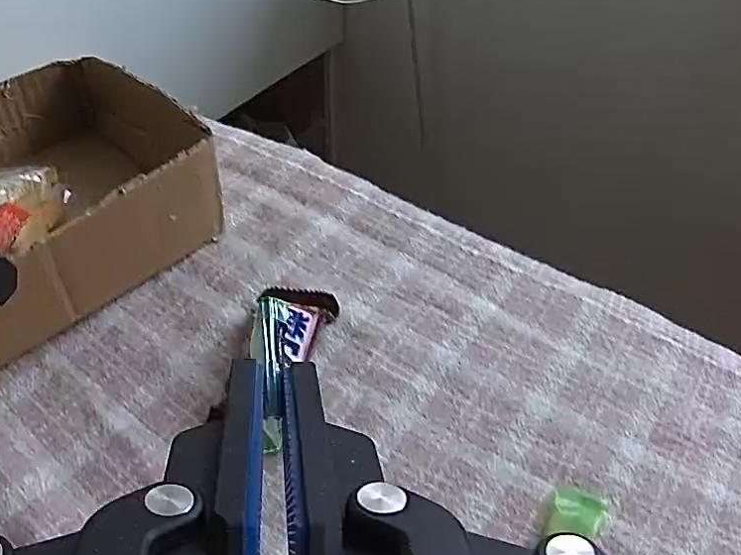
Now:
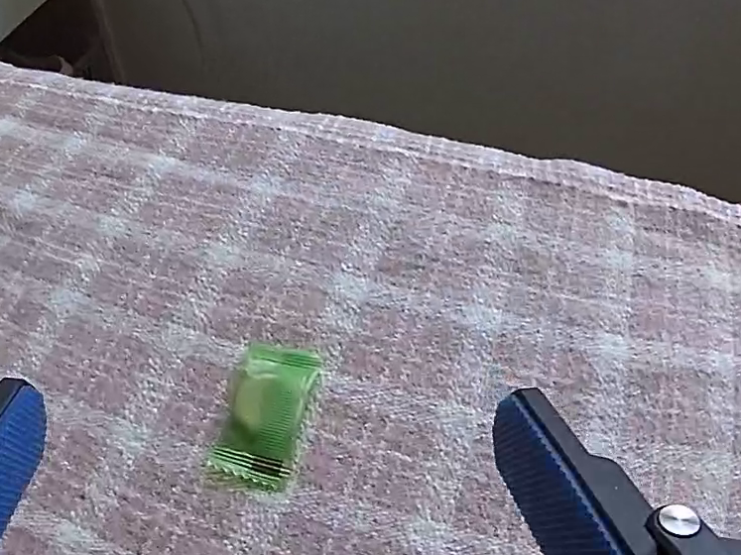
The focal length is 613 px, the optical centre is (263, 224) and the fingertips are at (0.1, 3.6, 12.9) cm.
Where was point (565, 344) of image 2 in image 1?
out of view
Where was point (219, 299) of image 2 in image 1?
[534, 442]
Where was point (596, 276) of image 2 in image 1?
out of view
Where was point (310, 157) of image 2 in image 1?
[605, 331]
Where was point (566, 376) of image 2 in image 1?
out of view
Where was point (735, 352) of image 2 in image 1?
out of view
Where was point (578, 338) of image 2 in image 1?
out of view
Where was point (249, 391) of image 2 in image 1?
[559, 523]
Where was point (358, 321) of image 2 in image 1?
[634, 479]
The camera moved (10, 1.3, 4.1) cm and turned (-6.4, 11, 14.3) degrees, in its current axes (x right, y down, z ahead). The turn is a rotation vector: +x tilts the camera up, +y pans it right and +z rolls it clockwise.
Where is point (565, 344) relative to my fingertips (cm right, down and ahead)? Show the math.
Match in image 1: out of view, so can't triangulate
Estimated depth ≈ 18.6 cm
Right of the camera ≈ 10.2 cm
Down from the camera ≈ 4.1 cm
From the fingertips = (right, down, depth) − fingertips = (10.2, 4.1, 18.6) − (0.1, 3.6, 12.9) = (10.1, 0.5, 5.7) cm
Would closing now pinch that exact spot? no
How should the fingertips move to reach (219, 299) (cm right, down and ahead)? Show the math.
Match in image 1: (534, 442)
Lens distortion: too large to triangulate
Estimated depth ≈ 21.5 cm
Right of the camera = (x − centre x) × depth / focal length = (219 − 263) × 21.5 / 613 = -1.5 cm
Down from the camera = (y − centre y) × depth / focal length = (299 − 224) × 21.5 / 613 = 2.6 cm
From the fingertips = (right, down, depth) − fingertips = (-1.5, 2.6, 21.5) − (0.1, 3.6, 12.9) = (-1.6, -1.0, 8.6) cm
Would closing now pinch that exact spot? no
